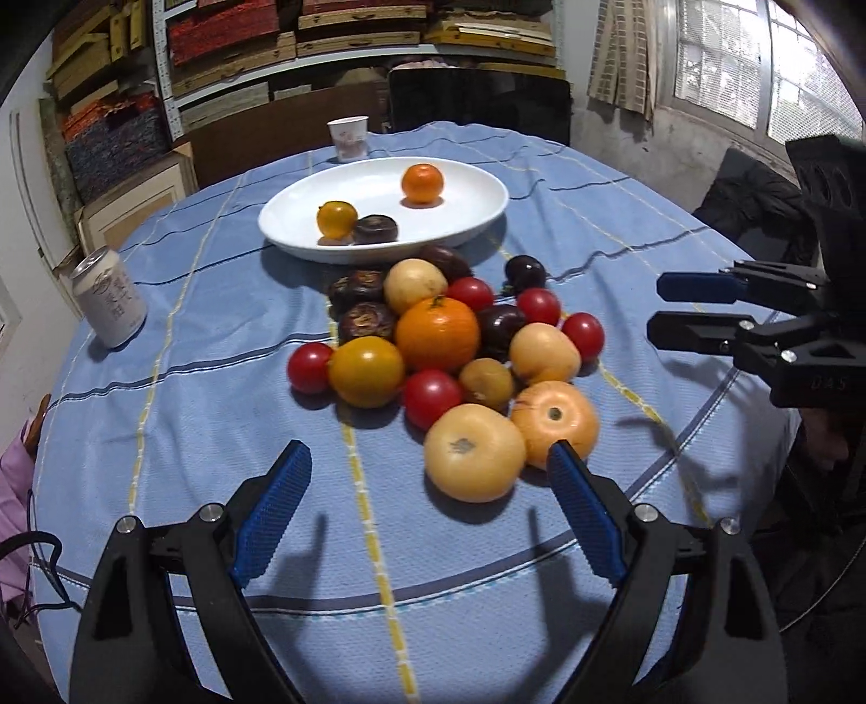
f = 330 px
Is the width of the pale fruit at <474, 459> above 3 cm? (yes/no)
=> yes
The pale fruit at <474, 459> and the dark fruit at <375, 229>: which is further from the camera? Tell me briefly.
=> The dark fruit, I'd say.
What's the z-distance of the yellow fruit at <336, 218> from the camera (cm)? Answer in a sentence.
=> I'd say 26.2 cm.
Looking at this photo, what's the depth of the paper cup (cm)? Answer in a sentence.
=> It's roughly 48.6 cm from the lens.
